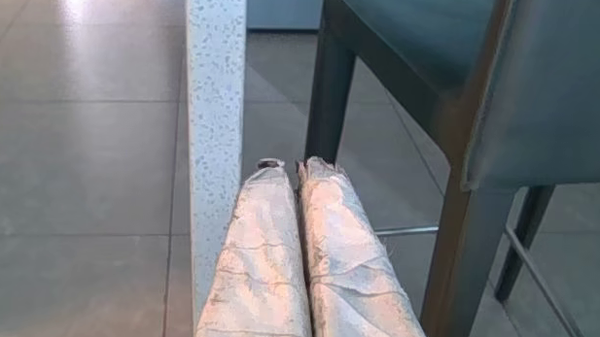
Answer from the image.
Query: Which object lies further away from the lens, the point at (7, 295) or the slab end panel near (214, 55)?
Result: The point at (7, 295)
Query: Please determine whether the point at (329, 122) is closer to the camera than the point at (123, 260). Answer yes or no.
Result: Yes
Query: Check whether the point at (147, 219) lies at a greater depth than the point at (46, 51). Answer yes or no.
Result: No
Query: Give me the range from the camera to the point at (403, 135). No need to be exact.
Result: 1679 mm
Query: Where along the depth axis is the point at (441, 2), counting from the camera? No need to be exact.
Result: 738 mm
